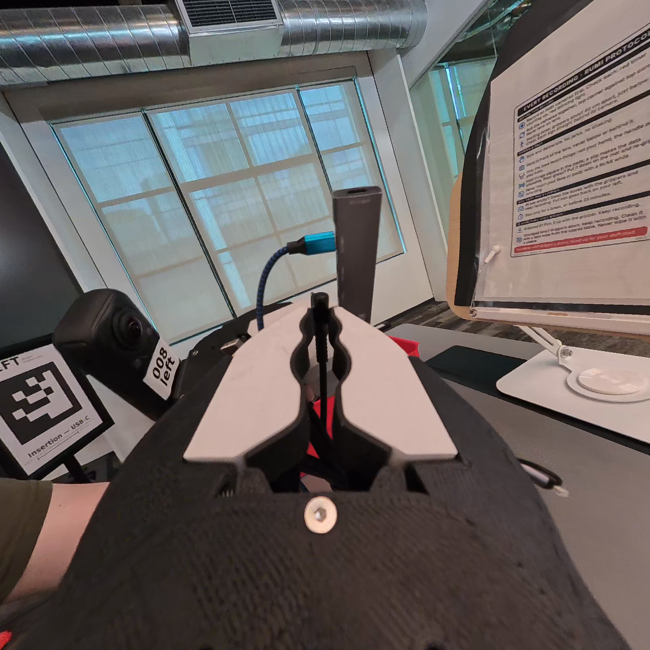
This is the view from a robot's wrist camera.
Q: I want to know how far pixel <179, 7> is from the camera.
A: around 171.5cm
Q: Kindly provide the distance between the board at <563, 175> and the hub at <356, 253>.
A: around 31.2cm
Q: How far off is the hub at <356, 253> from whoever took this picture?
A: around 13.9cm
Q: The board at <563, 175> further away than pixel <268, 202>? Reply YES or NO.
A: NO
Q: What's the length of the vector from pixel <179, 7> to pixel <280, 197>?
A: around 146.8cm
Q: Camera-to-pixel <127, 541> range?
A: around 5.0cm
